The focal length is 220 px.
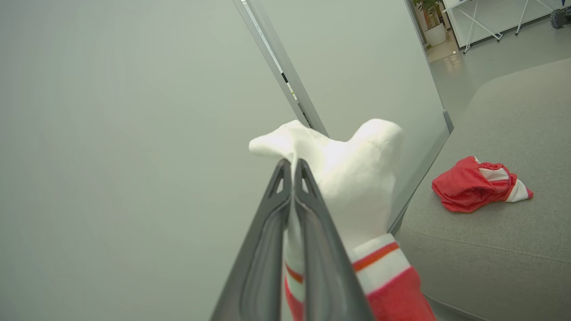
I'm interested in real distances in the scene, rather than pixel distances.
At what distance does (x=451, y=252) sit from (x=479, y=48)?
138.36 inches

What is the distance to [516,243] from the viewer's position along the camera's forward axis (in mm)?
398

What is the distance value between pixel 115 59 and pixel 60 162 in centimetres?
24.4

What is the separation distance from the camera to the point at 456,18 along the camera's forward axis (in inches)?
107.74

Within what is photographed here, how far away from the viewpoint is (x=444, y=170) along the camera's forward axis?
66.4cm

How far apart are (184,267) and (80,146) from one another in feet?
1.18

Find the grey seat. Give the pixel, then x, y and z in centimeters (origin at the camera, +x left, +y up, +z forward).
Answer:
(491, 254), at (-42.4, -17.8, 42.5)

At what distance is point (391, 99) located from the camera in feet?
3.25

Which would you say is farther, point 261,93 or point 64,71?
point 261,93

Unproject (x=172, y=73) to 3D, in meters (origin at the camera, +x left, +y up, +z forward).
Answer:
(0.280, 0.235, 0.519)

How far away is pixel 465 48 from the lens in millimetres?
2820

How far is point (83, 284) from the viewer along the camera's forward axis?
0.42m

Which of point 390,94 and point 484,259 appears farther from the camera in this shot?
point 390,94

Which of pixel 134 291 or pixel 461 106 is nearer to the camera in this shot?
pixel 134 291

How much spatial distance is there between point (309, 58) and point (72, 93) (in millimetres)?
658

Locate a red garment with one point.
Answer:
[356, 178]

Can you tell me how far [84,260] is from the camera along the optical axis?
0.42 meters

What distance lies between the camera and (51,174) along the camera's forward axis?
396 mm

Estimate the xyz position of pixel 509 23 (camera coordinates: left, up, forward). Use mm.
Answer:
(-2647, 1736, 2357)
